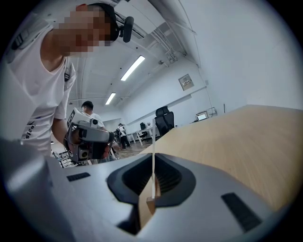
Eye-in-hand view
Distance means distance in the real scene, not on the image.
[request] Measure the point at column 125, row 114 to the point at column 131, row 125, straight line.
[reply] about 3.1 feet
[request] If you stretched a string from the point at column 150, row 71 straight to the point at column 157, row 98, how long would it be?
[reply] about 4.3 feet
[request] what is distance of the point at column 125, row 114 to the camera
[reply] about 17.1 feet
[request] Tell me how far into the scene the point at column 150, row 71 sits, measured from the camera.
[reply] about 9.6 feet
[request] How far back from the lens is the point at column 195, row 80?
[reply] about 7.3 feet
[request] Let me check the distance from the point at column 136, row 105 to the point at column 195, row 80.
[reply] about 11.2 feet
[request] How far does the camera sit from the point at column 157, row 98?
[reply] about 11.0 feet
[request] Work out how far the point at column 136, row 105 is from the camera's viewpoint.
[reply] about 14.2 feet
